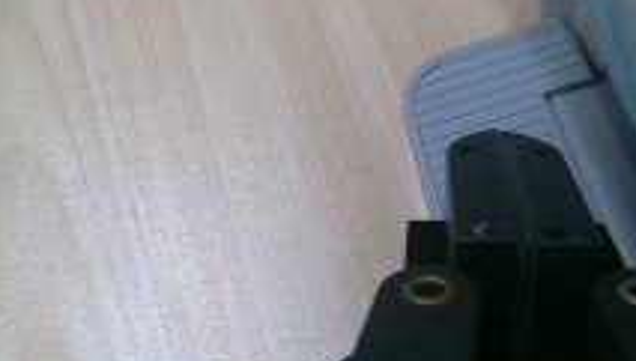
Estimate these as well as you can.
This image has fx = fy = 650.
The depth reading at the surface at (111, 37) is 0.156 m.
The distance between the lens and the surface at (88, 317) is 0.126 m.
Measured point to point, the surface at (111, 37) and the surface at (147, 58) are 0.011 m apart.
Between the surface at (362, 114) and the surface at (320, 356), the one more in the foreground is the surface at (320, 356).
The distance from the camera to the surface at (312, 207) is 0.130 m.
